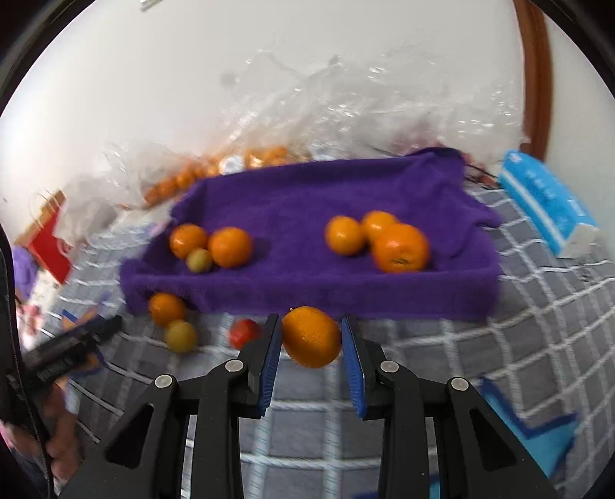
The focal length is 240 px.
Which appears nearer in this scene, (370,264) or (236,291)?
(236,291)

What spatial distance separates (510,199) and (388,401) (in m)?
0.31

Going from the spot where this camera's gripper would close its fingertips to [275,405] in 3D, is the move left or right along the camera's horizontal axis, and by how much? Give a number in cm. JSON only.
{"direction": "left", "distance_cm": 2.4}

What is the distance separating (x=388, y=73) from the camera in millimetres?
200

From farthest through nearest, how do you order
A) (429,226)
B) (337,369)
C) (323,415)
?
(429,226) → (337,369) → (323,415)

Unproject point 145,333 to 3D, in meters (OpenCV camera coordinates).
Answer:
(-0.156, 0.068, 0.175)

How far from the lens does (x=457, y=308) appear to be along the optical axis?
0.471ft

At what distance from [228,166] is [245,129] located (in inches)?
2.83

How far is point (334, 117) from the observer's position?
300 mm

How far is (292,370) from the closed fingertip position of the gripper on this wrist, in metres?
0.04

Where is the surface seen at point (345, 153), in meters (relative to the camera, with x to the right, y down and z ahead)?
(0.050, -0.161, 0.324)

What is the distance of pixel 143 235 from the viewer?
1.009 ft

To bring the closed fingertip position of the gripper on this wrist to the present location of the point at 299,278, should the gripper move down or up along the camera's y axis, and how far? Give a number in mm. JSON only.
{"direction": "up", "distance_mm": 26}

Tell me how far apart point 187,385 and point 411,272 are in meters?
0.14

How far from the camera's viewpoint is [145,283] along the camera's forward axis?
0.579ft

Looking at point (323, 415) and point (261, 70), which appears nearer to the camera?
point (323, 415)

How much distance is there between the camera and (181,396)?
6.2 centimetres

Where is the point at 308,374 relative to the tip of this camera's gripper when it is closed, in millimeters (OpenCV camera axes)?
(-3, 37, 13)

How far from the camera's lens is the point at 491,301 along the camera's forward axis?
13.4 centimetres

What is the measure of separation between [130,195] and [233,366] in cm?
43.4

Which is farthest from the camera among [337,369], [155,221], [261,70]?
[155,221]

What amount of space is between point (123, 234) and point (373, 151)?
1.460 feet

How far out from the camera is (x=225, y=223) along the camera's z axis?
278 millimetres

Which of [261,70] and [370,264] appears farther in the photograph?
[261,70]

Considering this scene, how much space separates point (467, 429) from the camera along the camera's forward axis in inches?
1.68

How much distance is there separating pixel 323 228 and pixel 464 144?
12.15 inches

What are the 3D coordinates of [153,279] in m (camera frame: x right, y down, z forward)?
(-0.140, 0.016, 0.175)
